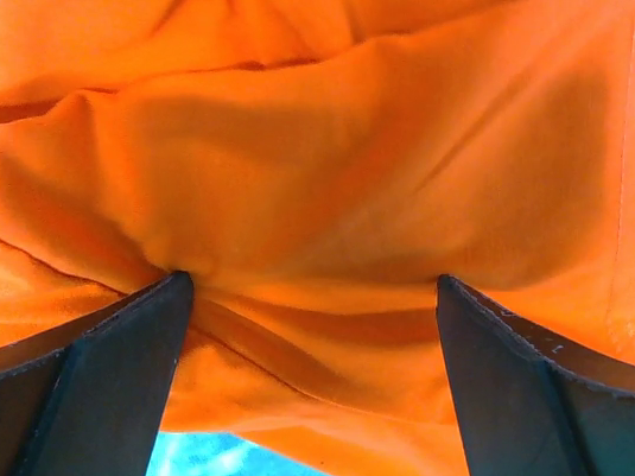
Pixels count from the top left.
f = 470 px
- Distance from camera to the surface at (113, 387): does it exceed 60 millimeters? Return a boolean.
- true
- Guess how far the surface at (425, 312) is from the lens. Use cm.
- Maybe 15.7 centimeters.
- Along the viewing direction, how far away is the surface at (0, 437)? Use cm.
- The surface at (0, 437) sits about 6.7 centimeters away.
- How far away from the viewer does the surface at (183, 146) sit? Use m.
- Estimated at 0.123 meters.
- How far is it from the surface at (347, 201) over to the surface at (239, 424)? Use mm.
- Around 94 millimeters, point to point.
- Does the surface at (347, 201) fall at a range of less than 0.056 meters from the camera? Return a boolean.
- false
